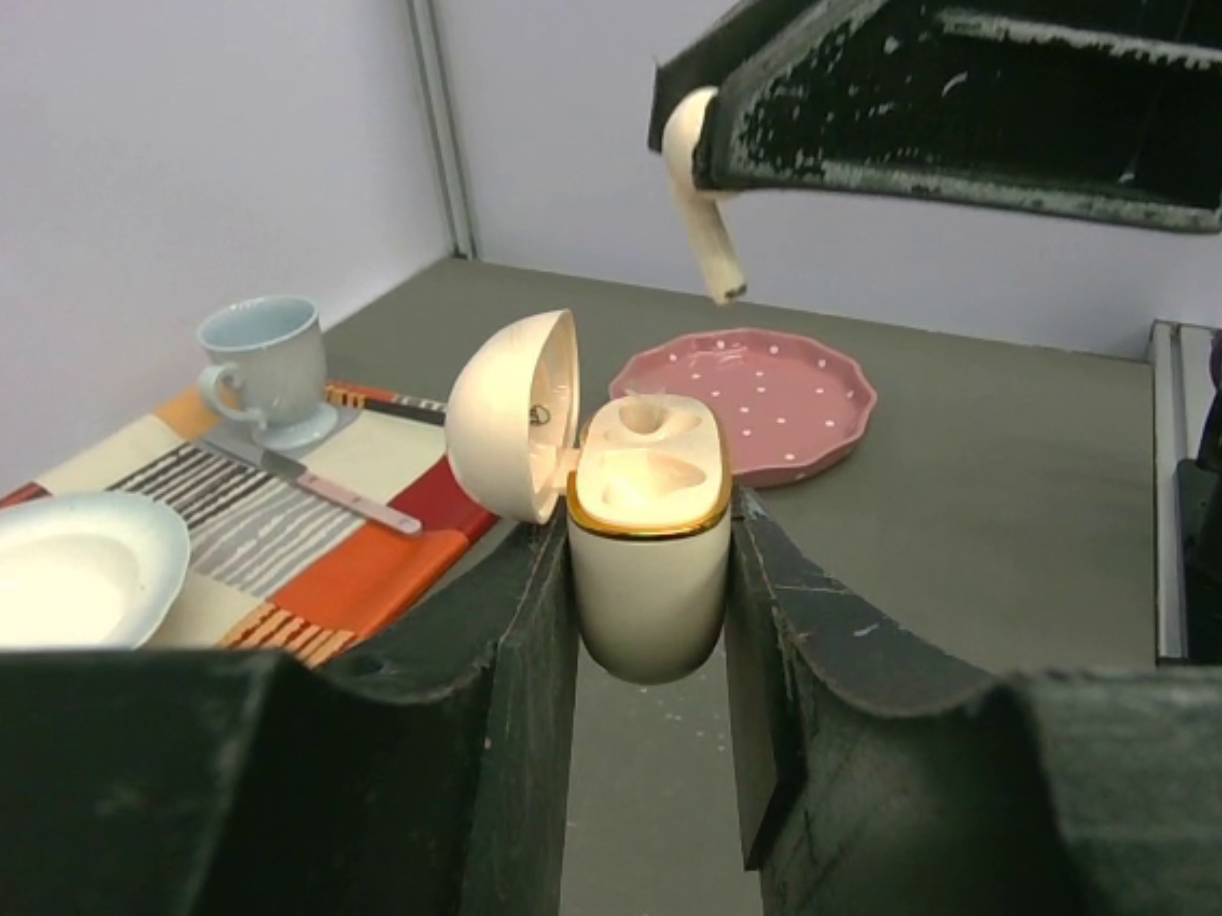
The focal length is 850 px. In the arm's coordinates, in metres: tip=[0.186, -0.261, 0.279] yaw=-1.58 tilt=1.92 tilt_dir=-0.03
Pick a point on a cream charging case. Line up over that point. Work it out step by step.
Cream charging case: pixel (643, 483)
Going straight down, the gripper lands at: (652, 508)
Gap right in the picture ≈ 0.001 m
Gap up in the picture ≈ -0.024 m, ignoring height (the point only appears above the landing spot because of the viewpoint)
Picture right, in the arm's axes = (cos(yaw), sin(yaw)) = (cos(-1.58), sin(-1.58)) = (-0.009, -1.000)
Picture up, in the arm's axes = (-sin(yaw), cos(yaw)) = (1.000, -0.009)
Move = gap right × picture right + gap up × picture up = 0.001 × (-0.009, -1.000) + (-0.024) × (1.000, -0.009) = (-0.024, -0.001) m
Target = tip + move = (0.186, -0.261) + (-0.024, -0.001) = (0.162, -0.262) m
Length of the move = √((-0.024)² + (-0.001)²) = 0.024 m
Already lined up (within 0.02 m)? 0.024 ≥ 0.02, so no
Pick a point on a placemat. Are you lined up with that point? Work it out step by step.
Placemat: pixel (294, 572)
Going straight down, the gripper lands at: (652, 508)
Gap right in the picture ≈ -0.248 m
Gap up in the picture ≈ 0.272 m, ignoring height (the point only appears below the landing spot because of the viewpoint)
Picture right, in the arm's axes = (cos(yaw), sin(yaw)) = (cos(-1.58), sin(-1.58)) = (-0.009, -1.000)
Picture up, in the arm's axes = (-sin(yaw), cos(yaw)) = (1.000, -0.009)
Move = gap right × picture right + gap up × picture up = -0.248 × (-0.009, -1.000) + 0.272 × (1.000, -0.009) = (0.274, 0.246) m
Target = tip + move = (0.186, -0.261) + (0.274, 0.246) = (0.460, -0.015) m
Length of the move = √(0.274² + 0.246²) = 0.368 m
Lined up (within 0.02 m)? 0.368 ≥ 0.02, so no
